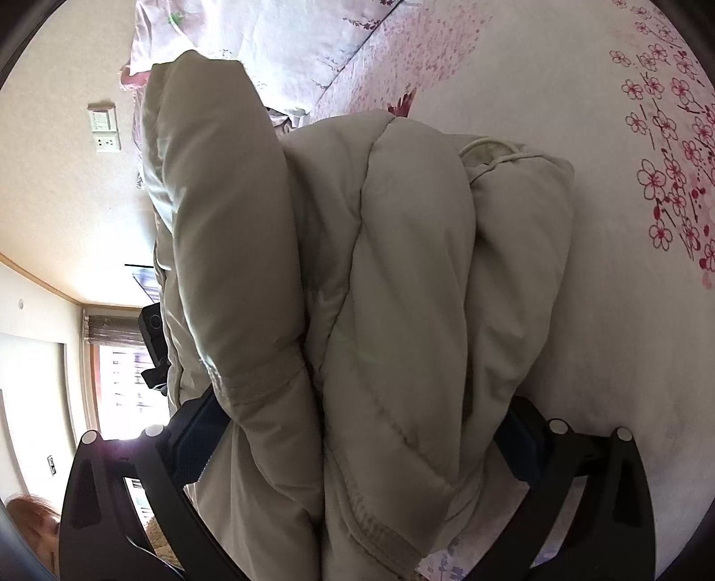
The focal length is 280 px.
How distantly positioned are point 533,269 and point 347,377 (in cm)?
5.7

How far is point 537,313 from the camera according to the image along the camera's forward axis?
62 millimetres

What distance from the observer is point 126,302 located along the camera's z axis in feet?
8.19

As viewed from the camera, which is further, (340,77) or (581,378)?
(340,77)

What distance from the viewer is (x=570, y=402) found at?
0.07 meters

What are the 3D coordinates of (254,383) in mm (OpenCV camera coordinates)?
(-28, 25, 68)

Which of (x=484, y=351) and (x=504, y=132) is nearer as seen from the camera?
(x=484, y=351)

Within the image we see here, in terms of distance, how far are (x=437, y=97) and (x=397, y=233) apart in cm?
13.5

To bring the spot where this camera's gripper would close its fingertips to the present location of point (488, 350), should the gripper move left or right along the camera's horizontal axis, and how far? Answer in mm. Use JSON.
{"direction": "right", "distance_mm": 34}

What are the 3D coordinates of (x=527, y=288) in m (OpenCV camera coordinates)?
(0.046, -0.001, 0.063)

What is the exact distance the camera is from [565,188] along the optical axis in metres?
0.06

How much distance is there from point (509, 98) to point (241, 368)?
154mm

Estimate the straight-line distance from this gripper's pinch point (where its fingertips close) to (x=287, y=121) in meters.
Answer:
0.44

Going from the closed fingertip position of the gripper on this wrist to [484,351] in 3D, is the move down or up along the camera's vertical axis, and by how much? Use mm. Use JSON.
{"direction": "up", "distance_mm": 20}

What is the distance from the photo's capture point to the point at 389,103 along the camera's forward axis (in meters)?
0.18

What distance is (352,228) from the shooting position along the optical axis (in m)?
0.07

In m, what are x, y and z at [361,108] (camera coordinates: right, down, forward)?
(0.005, -0.170, 0.215)

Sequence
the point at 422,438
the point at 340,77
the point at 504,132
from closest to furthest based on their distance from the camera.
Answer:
the point at 422,438, the point at 504,132, the point at 340,77

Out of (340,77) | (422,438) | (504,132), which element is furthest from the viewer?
(340,77)

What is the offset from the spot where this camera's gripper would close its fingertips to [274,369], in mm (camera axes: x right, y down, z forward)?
(-23, -16, -59)

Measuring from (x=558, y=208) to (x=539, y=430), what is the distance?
0.07 m

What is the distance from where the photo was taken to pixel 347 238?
0.07m

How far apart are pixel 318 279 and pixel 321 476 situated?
0.06 metres

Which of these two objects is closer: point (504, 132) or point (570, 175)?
point (570, 175)

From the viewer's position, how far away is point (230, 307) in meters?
0.06

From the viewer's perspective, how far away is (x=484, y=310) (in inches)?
2.69
